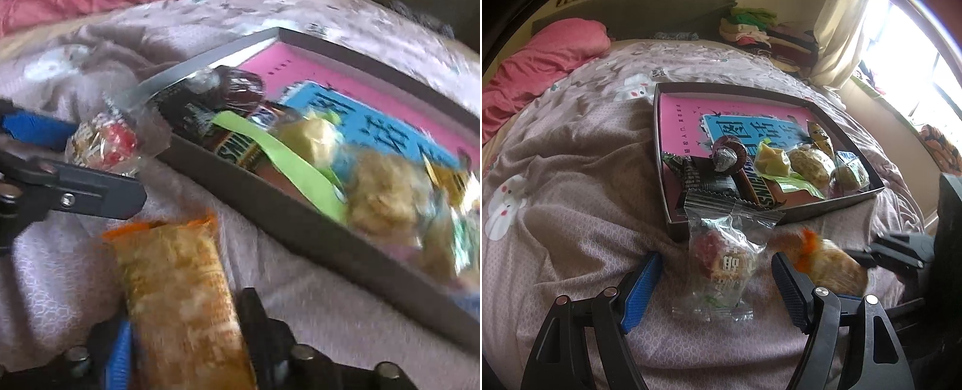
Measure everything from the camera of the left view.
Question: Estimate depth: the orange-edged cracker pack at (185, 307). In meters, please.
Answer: 0.091 m

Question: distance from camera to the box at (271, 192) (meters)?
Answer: 0.122 m

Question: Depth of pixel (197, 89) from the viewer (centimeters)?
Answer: 16.1 cm

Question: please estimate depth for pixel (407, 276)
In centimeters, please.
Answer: 10.1 cm

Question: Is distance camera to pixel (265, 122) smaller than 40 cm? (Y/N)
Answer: Y

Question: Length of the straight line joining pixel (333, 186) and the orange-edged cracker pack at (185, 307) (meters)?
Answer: 0.088 m

